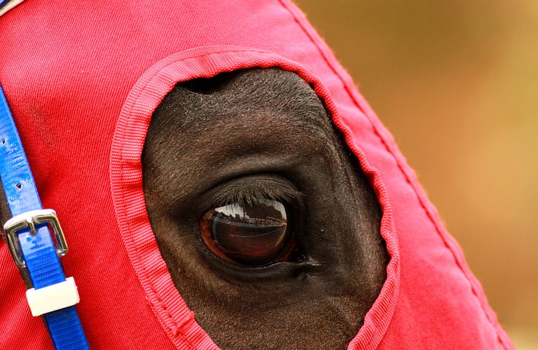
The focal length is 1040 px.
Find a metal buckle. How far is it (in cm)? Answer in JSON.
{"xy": [30, 225], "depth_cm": 50.4}
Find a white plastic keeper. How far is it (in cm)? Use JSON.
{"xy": [52, 297], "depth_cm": 50.6}
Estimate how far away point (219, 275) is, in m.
0.530
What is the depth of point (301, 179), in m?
0.530
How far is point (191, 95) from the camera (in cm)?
52.9
